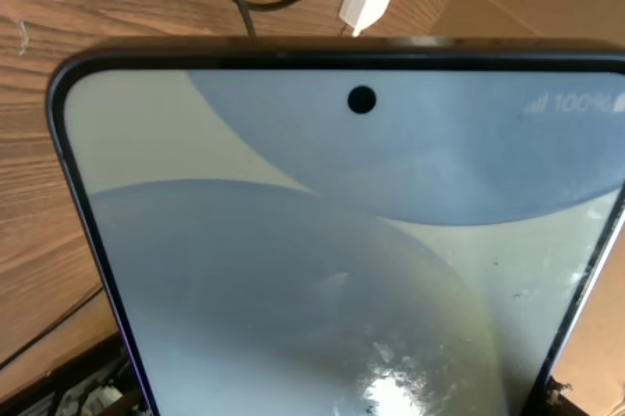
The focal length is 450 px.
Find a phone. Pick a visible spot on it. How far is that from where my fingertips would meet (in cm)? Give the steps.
Where the fingertips would meet: at (316, 411), depth ≈ 9.5 cm
Phone: at (352, 196), depth ≈ 6.3 cm
Ahead = object depth - fingertip depth = 6.3 - 9.5 = -3.2 cm
Right of the fingertips ≈ 0.5 cm
Down from the fingertips ≈ -4.1 cm
Total distance = sqrt(ahead^2 + right^2 + down^2) = sqrt((-3.2)^2 + 0.5^2 + (-4.1)^2) = 5.2 cm
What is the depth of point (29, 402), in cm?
43.3
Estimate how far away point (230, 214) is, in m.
0.065
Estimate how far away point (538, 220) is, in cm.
6.6
